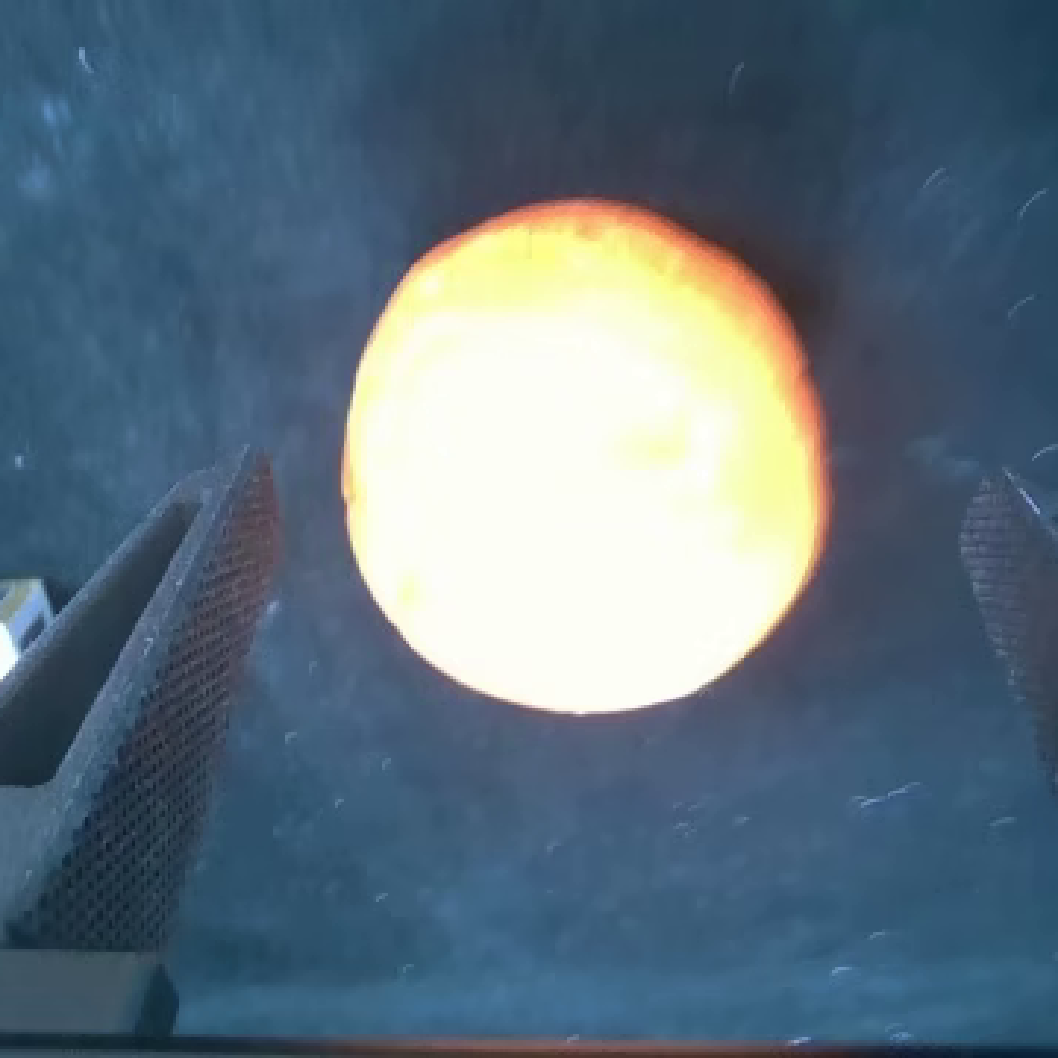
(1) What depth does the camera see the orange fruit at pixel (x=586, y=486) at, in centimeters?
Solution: It's 11.9 cm away.
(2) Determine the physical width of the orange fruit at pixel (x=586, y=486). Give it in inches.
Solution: Maybe 2.5 in.
